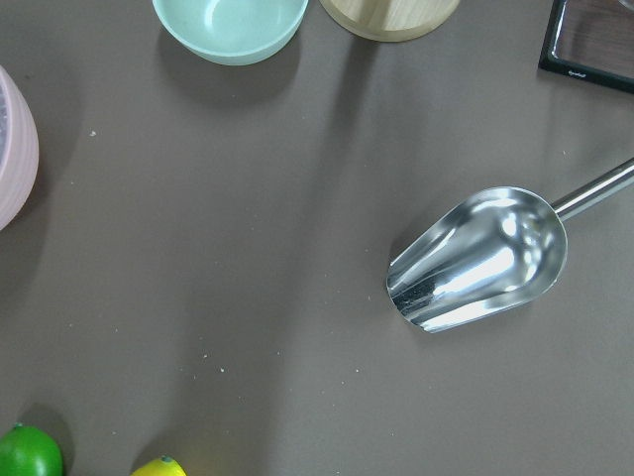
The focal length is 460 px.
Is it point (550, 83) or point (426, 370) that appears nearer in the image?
point (426, 370)

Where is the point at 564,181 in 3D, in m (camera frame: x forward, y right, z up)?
(0.418, 0.225, 0.050)

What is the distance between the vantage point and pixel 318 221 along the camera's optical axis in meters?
0.415

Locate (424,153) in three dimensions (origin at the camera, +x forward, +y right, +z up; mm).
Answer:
(422, 98, 77)

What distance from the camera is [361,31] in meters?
0.430

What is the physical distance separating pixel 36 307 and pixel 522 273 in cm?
42.4

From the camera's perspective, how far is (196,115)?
42.6 cm

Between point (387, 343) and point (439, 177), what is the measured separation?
6.20 inches

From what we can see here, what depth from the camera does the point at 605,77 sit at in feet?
1.378

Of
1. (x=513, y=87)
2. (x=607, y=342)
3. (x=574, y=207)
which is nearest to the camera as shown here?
(x=574, y=207)

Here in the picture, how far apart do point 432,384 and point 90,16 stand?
46.7 cm

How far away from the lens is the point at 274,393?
398 millimetres

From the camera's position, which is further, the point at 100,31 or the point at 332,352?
the point at 100,31

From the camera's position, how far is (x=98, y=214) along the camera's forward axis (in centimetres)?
41.7

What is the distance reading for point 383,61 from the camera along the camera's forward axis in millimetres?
432

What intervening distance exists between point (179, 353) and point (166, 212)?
126 millimetres

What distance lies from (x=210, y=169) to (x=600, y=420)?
16.11 inches

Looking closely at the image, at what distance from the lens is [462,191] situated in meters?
0.417

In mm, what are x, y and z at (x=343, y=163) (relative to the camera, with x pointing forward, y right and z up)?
(421, 23, 67)

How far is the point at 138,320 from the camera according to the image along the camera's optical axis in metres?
0.406

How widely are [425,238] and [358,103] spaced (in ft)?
0.465

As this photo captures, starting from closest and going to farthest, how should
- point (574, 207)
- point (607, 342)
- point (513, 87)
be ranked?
point (574, 207)
point (607, 342)
point (513, 87)
